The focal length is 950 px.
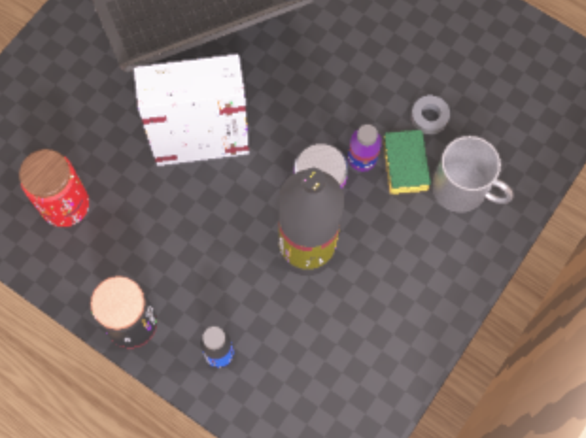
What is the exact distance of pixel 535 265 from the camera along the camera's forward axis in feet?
7.44

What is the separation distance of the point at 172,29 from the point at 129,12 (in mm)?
81

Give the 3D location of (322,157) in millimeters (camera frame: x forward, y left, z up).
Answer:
(1511, -46, 97)

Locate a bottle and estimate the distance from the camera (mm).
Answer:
[363,148], 1469 mm

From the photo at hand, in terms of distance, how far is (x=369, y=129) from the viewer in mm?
1459

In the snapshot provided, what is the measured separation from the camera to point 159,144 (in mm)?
1461

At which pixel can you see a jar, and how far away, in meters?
(53, 187), 1.372 meters

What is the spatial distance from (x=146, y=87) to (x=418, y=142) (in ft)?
1.48

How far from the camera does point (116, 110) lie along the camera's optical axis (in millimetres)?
1570

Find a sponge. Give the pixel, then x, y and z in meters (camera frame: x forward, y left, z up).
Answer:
(405, 161), at (1.517, -0.179, 0.092)

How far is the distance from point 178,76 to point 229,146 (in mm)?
191

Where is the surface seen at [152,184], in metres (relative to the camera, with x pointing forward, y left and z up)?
(1.530, 0.226, 0.056)

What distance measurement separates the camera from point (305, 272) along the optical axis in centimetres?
146.8

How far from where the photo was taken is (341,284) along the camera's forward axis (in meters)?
1.48

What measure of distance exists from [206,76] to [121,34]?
1.046 feet

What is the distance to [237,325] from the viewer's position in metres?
1.46

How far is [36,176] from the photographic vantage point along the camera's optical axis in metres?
1.38
